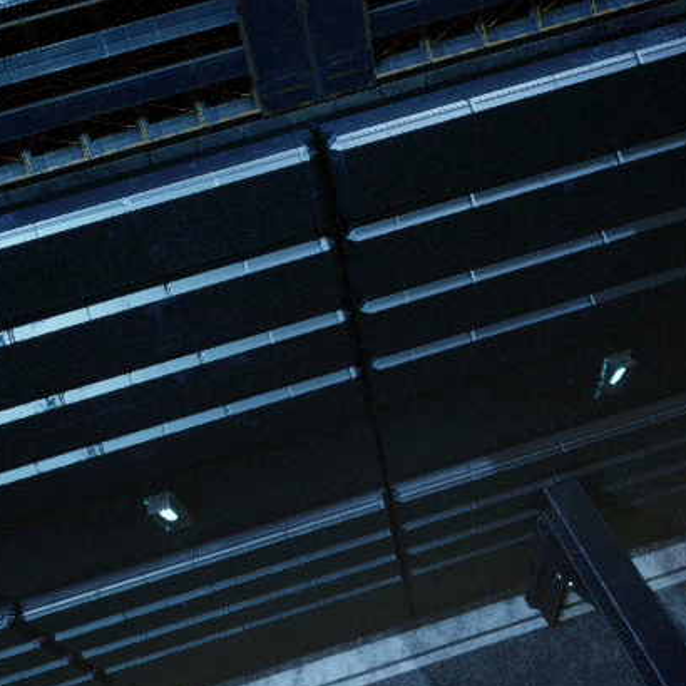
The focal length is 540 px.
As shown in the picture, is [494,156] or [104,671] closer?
[494,156]

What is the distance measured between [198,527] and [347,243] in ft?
17.1

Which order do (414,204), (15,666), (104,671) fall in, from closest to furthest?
(414,204) < (15,666) < (104,671)

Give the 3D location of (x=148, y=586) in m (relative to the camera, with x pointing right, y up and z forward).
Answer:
(-3.04, -3.71, 8.47)

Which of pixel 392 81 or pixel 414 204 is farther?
pixel 414 204

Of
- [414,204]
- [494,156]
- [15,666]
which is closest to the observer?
[494,156]

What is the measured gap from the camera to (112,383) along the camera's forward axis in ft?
18.1

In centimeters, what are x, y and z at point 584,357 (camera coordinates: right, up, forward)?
(329, -15, 764)

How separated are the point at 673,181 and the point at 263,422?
5130mm

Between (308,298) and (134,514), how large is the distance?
14.2ft

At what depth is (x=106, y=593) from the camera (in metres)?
8.34

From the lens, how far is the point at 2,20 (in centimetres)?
353

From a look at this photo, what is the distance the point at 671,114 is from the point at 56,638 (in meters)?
11.1

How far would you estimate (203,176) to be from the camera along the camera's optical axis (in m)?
4.25

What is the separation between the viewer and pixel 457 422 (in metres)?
7.94

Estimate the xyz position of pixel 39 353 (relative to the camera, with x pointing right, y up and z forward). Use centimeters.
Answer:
(-290, -9, 495)

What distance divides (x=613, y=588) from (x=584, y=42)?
7.35 m

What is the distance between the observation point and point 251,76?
4139 millimetres

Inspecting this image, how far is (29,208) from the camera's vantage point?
4358 millimetres

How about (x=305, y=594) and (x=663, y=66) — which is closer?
(x=663, y=66)

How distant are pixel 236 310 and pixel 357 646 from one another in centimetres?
1052

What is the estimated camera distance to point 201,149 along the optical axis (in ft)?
14.6

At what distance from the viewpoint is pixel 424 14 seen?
13.7ft
